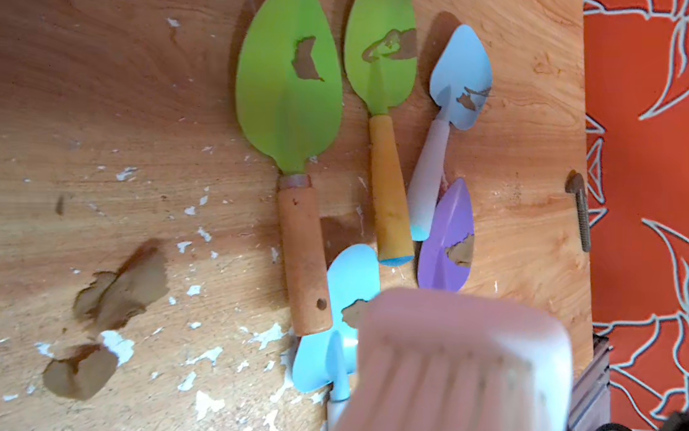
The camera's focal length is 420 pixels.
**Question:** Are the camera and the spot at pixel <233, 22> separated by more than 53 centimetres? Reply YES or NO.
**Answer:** NO

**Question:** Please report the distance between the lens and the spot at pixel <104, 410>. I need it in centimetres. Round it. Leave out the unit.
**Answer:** 23

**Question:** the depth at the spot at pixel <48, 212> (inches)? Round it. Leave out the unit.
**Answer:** 8

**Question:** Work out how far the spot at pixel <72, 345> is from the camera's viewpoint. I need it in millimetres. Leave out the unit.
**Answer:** 218

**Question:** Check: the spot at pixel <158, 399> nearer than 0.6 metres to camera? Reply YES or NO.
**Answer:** YES

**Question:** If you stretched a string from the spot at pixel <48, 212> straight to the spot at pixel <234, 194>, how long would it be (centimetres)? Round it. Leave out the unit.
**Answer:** 8

